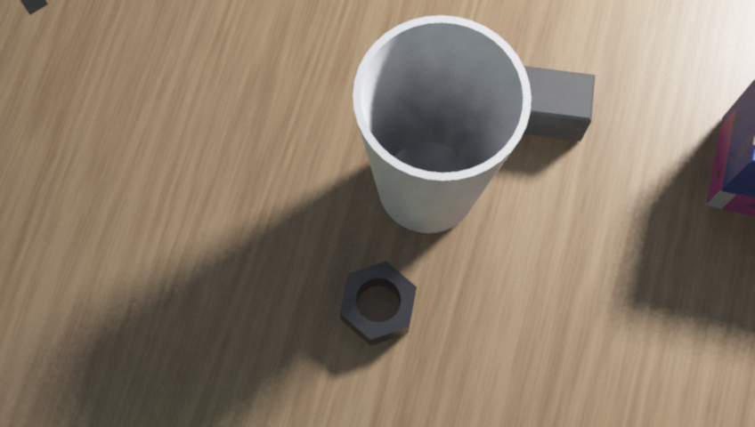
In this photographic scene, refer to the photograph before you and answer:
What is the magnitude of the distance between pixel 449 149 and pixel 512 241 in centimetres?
5.4

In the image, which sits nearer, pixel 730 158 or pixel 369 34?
pixel 730 158

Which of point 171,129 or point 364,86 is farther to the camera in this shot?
point 171,129

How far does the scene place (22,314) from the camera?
50.1cm

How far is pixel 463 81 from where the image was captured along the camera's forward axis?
46.1cm

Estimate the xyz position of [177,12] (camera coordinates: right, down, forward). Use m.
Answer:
(-0.101, -0.102, 0.546)

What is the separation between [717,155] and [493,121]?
0.129m

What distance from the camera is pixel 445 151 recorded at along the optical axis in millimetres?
521

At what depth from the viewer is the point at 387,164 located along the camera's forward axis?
41.0 cm

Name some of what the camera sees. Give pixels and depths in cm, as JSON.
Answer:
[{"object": "nut", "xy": [369, 280], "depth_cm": 49.1}]

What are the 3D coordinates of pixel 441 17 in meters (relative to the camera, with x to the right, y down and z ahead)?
(0.025, -0.077, 0.424)

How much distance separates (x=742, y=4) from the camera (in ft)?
1.800

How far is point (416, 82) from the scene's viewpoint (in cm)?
46.5

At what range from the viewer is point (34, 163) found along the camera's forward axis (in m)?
0.522

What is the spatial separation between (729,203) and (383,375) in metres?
0.182

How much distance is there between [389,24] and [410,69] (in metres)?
0.098

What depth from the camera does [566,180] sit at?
1.709 ft

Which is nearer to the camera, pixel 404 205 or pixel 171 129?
pixel 404 205
